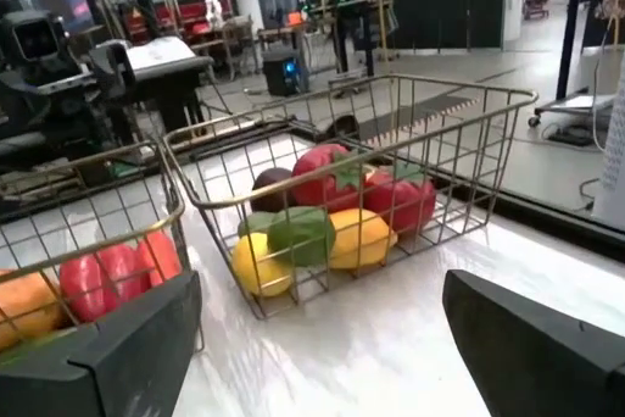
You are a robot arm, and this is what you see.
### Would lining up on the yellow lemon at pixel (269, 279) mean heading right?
No

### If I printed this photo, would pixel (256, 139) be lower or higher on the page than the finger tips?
Higher

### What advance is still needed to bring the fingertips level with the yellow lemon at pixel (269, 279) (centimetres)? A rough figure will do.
19 cm

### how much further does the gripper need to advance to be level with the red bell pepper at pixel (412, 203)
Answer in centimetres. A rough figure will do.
24 cm

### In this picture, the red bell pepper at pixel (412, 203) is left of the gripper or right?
Right

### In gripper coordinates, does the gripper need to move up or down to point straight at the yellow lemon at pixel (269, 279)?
Down

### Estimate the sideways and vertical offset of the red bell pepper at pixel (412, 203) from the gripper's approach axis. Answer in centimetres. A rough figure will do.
10 cm to the right; 5 cm down

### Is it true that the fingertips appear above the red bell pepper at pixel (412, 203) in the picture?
No

